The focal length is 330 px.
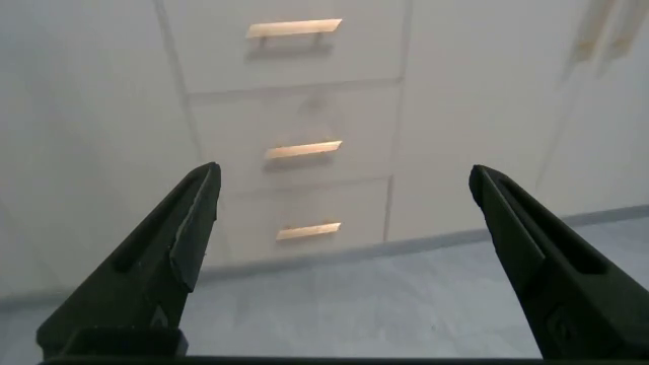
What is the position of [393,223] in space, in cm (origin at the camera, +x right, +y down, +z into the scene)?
(18.3, 10.8, 85.4)

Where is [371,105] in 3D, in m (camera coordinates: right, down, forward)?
(0.094, -0.144, 0.635)

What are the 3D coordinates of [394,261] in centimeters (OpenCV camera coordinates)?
(19.0, 20.9, 87.1)

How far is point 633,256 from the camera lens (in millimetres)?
856

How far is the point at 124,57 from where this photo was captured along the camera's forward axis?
1.683ft

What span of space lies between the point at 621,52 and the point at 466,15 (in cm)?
35.6

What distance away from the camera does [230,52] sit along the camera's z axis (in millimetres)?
534

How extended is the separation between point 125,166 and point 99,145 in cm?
5.6

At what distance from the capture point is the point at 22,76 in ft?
1.66

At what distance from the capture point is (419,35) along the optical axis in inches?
22.47

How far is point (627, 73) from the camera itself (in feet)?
2.25

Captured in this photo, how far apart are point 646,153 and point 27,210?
1.44m

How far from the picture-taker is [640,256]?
0.85 m

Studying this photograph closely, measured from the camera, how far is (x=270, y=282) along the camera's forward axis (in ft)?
2.74

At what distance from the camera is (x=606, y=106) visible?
0.73 metres

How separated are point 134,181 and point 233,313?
370 mm

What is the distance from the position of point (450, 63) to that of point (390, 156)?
0.21m

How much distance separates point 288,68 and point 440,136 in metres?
0.35
